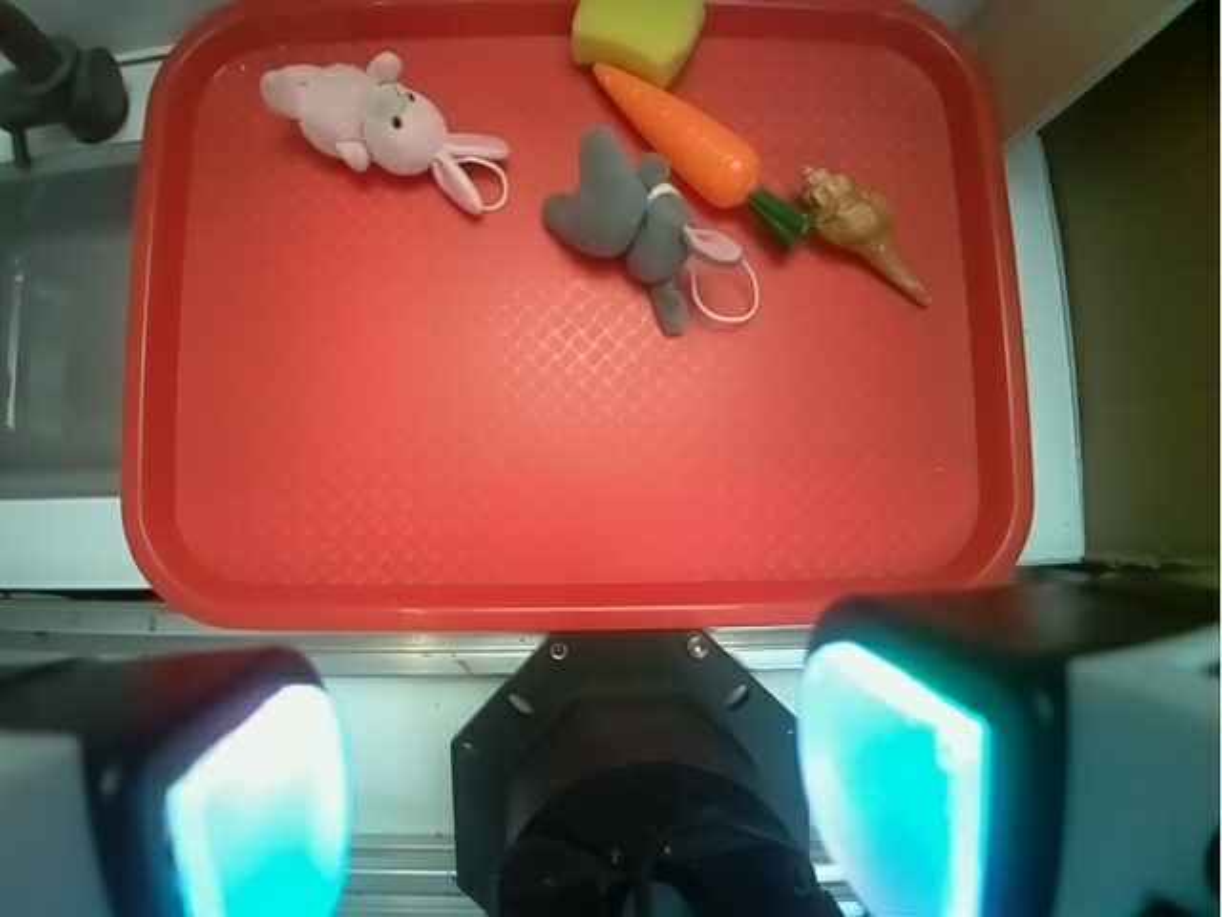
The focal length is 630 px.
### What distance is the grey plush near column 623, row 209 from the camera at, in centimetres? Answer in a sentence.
The distance between the lens and the grey plush near column 623, row 209 is 25.1cm.

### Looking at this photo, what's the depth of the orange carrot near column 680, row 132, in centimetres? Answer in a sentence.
The orange carrot near column 680, row 132 has a depth from the camera of 27.0cm.

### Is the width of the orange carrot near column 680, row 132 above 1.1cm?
yes

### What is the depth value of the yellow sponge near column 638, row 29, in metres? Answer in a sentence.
The yellow sponge near column 638, row 29 sits 0.268m from the camera.

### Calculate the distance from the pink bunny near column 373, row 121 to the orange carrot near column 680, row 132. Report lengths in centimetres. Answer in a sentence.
The orange carrot near column 680, row 132 lies at a distance from the pink bunny near column 373, row 121 of about 13.1cm.

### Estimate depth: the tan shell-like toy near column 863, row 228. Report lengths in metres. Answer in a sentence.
The tan shell-like toy near column 863, row 228 lies at roughly 0.270m from the camera.

